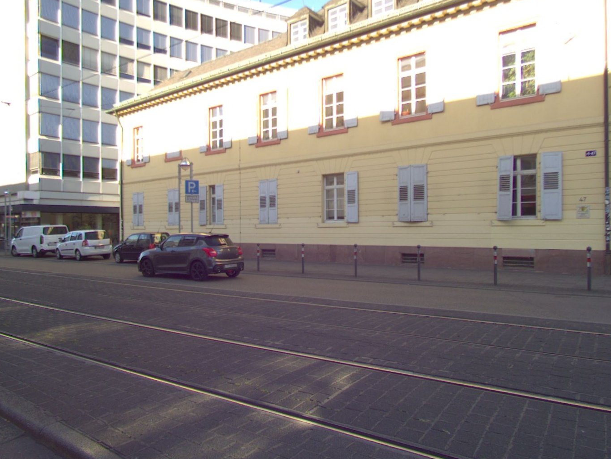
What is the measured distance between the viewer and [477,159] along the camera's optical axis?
51.1 feet

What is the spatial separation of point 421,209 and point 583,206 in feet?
15.9

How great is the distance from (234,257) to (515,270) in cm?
898

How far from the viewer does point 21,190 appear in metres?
36.7

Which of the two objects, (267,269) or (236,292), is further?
(267,269)

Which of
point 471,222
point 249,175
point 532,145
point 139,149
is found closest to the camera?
point 532,145

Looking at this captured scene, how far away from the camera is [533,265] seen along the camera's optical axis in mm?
14849

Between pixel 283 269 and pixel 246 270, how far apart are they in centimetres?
377

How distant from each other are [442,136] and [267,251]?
929cm

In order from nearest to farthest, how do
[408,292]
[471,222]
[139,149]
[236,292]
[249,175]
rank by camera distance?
[236,292]
[408,292]
[471,222]
[249,175]
[139,149]

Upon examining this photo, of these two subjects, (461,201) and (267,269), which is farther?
(267,269)

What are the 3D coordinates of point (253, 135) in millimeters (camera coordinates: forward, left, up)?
(21289, 2495, 4367)

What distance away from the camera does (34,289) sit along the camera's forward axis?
425 inches

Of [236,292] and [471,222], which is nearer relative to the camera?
[236,292]

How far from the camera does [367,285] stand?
12.4 meters

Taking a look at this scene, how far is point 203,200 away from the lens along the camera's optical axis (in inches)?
920

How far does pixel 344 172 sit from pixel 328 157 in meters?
0.98

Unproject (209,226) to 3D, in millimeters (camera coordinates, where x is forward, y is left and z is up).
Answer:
(23312, 5082, 177)

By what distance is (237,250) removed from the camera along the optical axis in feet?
43.9

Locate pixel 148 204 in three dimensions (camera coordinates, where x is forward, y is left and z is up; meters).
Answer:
(26.35, 9.44, 1.48)

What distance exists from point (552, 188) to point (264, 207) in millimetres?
11580

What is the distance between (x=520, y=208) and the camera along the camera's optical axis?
734 inches

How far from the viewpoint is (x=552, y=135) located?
564 inches
